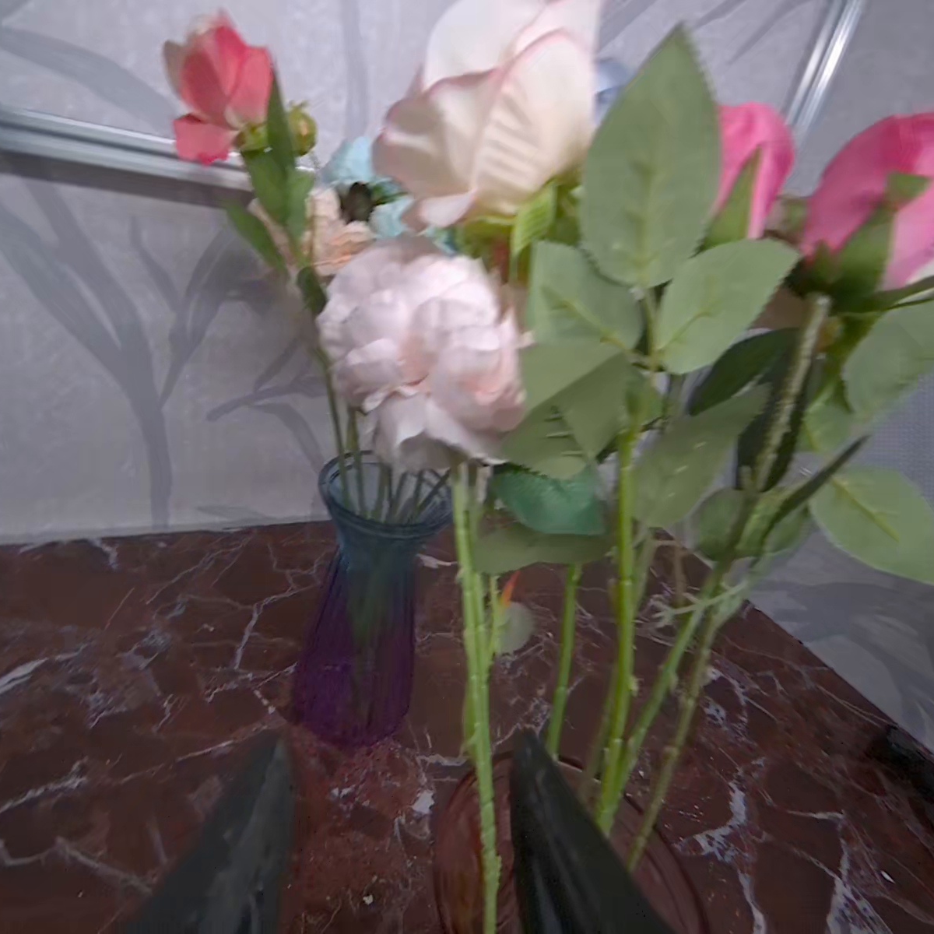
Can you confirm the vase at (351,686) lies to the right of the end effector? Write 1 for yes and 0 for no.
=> 0
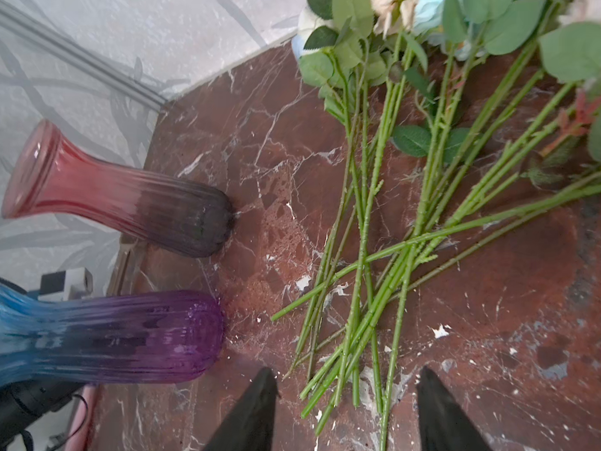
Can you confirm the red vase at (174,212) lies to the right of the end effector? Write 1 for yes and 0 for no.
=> 0
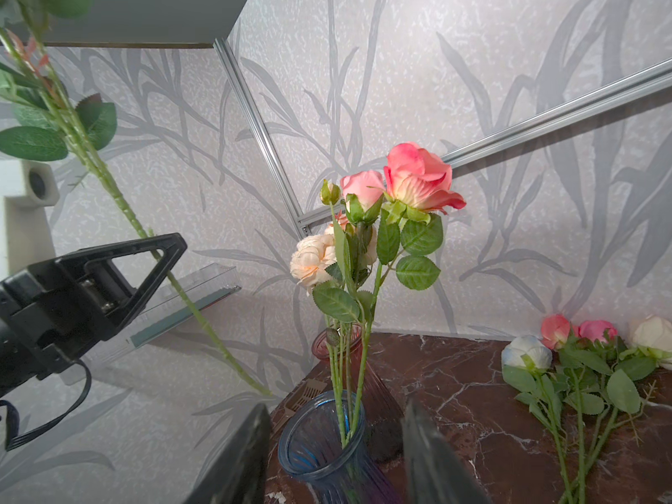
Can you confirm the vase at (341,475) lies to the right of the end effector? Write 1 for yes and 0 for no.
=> 1
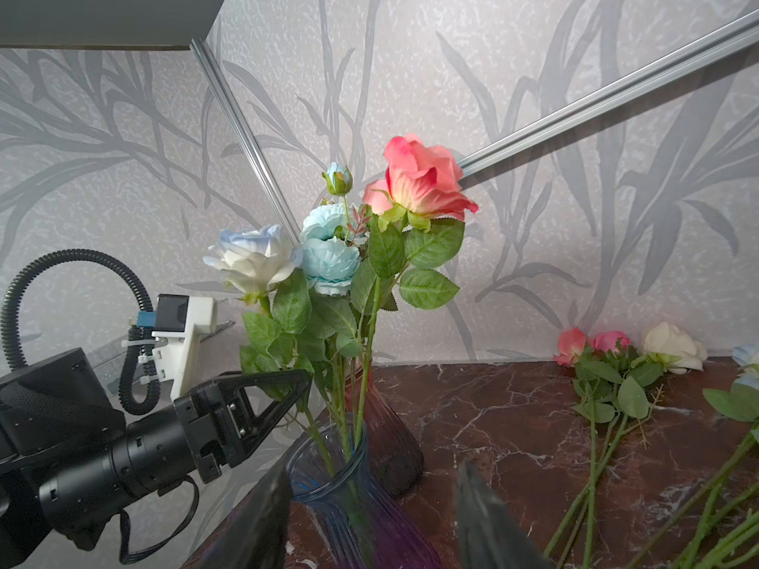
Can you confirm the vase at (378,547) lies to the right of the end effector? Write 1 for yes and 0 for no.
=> 1
